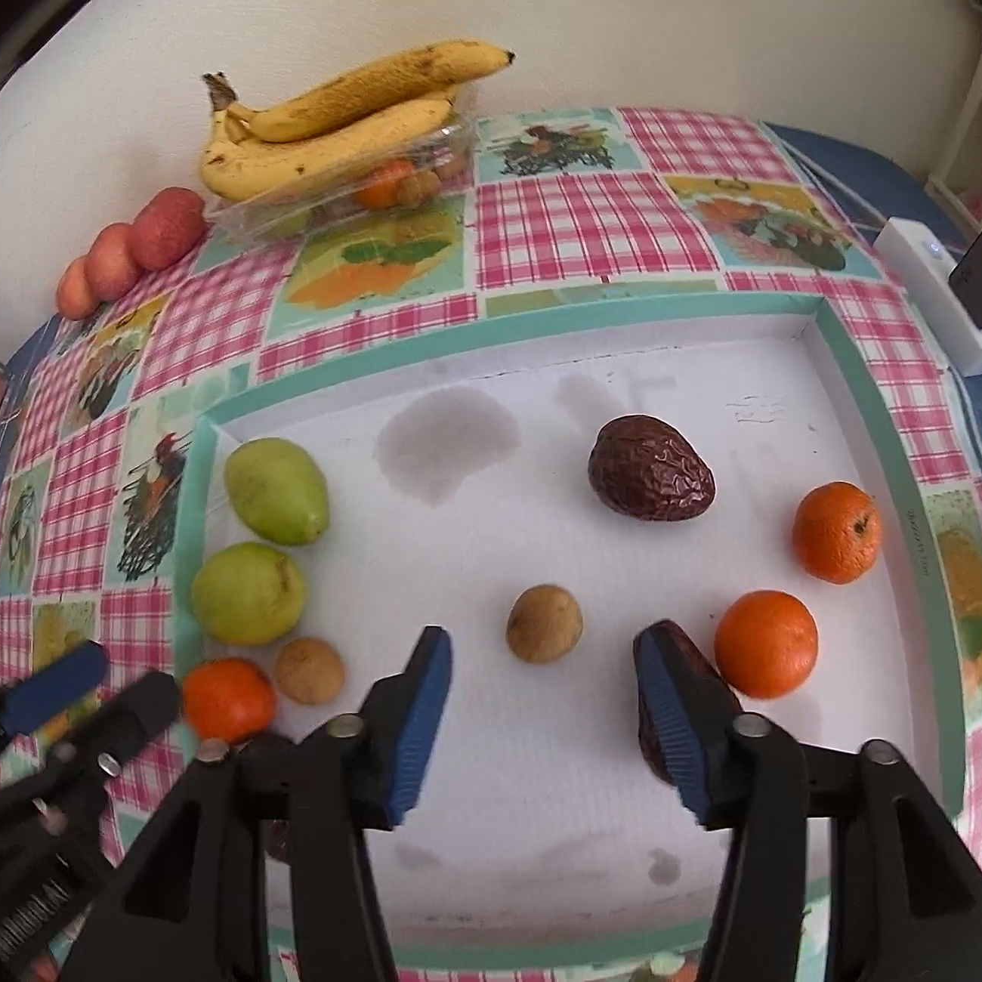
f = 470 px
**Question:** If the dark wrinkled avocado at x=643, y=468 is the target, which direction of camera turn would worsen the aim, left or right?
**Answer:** Left

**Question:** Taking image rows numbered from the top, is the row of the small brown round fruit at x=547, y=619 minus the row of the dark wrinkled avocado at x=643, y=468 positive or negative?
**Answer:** Positive

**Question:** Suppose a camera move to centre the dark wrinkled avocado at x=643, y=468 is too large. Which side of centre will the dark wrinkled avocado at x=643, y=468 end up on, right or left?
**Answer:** Left

